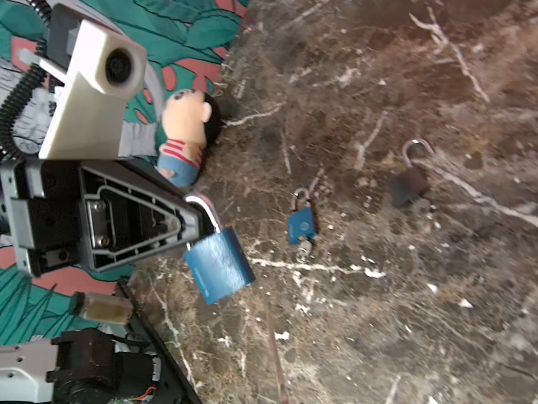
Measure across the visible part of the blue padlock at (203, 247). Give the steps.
Actual size: about 3.5 cm
Edge pixels: (184, 257), (234, 232)
Size in the image = sqrt((234 - 184)^2 + (257 - 232)^2) = 56 px
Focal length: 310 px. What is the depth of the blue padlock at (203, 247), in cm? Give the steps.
Depth = focal length * actual size / size in the image = 310 * 3.5 / 56 = 19.4 cm
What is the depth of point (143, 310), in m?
0.619
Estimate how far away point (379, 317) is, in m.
0.295
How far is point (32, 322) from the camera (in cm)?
66.3
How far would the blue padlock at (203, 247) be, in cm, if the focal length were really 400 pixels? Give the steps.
Depth = focal length * actual size / size in the image = 400 * 3.5 / 56 = 25.0 cm
